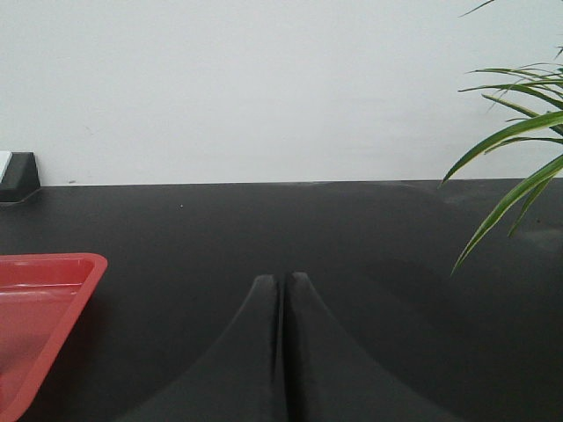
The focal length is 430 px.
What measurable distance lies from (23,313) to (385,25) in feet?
2.355

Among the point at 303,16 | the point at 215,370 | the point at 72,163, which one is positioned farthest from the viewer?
the point at 72,163

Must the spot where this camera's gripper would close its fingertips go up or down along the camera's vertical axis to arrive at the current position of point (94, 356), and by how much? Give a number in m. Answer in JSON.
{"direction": "down", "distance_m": 0.110}

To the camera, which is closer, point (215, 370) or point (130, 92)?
point (215, 370)

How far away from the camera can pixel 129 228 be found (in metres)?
0.656

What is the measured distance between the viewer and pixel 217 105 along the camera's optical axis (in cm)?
82.1

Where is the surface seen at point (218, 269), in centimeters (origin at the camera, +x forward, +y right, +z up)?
(54.0, -7.7, -9.0)

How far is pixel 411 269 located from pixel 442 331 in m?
0.124

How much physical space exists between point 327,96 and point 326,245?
0.348 m

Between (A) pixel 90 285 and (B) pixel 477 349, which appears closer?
(B) pixel 477 349

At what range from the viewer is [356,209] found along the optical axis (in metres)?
0.737

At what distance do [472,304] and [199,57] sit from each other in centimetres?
60.0

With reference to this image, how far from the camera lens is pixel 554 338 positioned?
42.0cm

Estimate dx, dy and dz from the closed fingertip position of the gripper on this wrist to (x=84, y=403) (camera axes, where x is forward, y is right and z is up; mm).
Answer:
(212, -148, -127)

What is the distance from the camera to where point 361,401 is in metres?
0.063

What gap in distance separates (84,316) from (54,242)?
215mm

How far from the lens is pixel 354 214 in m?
0.716

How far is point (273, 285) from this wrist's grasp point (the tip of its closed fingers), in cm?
1.6

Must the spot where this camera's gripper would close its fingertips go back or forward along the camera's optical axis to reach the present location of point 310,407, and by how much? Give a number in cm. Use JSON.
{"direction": "back", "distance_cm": 5.8}

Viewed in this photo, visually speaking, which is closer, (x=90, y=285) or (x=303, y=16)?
(x=90, y=285)

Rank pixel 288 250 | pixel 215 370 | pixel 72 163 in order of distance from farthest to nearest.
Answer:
pixel 72 163
pixel 288 250
pixel 215 370

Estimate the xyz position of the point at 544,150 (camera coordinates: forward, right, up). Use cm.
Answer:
(91.8, 55.0, 9.7)

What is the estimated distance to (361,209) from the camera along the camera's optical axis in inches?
29.02

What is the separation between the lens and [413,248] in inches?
23.68

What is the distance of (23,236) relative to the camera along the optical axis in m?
0.627

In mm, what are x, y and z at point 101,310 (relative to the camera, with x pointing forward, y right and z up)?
(452, -184, -117)

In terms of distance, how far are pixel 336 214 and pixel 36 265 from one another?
430 mm
